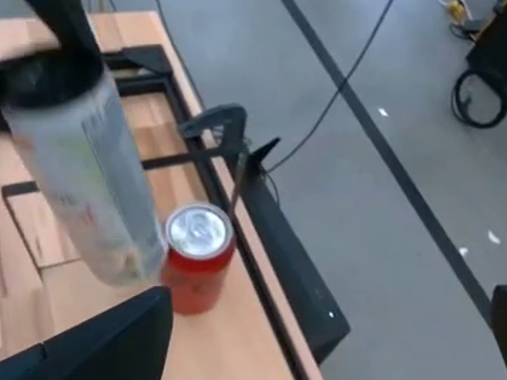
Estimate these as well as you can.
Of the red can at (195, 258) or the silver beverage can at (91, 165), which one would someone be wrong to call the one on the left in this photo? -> the red can
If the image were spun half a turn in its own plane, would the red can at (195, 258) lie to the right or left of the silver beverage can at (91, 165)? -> left
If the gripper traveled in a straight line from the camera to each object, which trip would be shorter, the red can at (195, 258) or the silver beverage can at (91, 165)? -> the silver beverage can
